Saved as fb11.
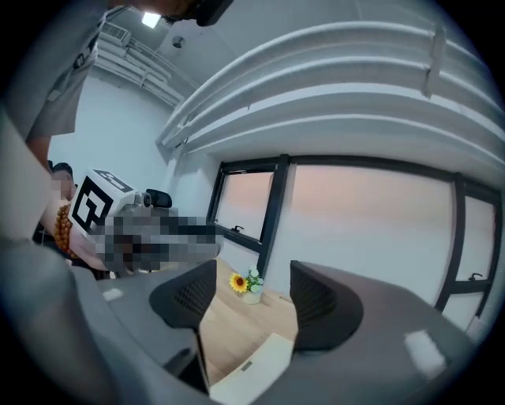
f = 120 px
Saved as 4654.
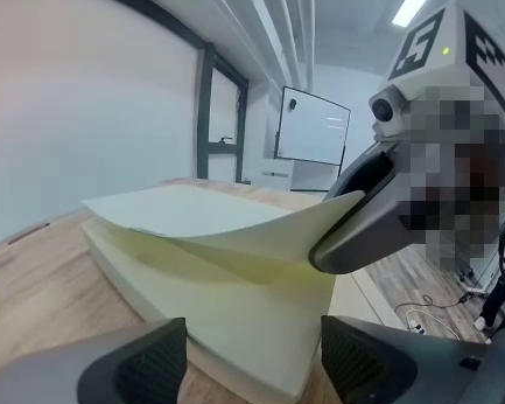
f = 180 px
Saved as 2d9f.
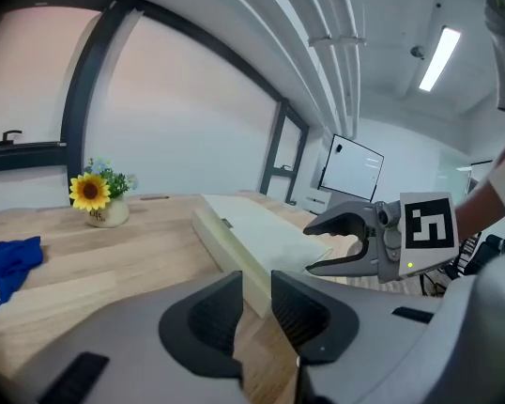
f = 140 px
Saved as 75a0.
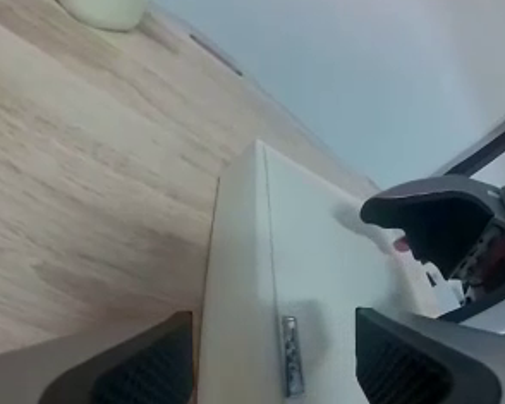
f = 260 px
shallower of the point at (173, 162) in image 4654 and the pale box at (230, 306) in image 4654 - The pale box at (230, 306) in image 4654
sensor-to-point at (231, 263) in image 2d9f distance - 9.4 inches
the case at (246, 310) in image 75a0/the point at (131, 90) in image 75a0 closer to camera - The case at (246, 310) in image 75a0
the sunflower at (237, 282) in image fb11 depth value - 20.1 inches
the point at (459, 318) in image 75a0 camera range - 4.0 inches
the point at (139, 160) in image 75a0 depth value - 7.5 inches
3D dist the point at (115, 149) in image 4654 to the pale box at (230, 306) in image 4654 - 41.2 inches
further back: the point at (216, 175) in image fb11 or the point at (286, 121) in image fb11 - The point at (216, 175) in image fb11
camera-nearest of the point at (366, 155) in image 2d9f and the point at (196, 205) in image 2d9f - The point at (196, 205) in image 2d9f
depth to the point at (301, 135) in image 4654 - 88.3 inches
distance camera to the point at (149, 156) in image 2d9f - 28.6 inches
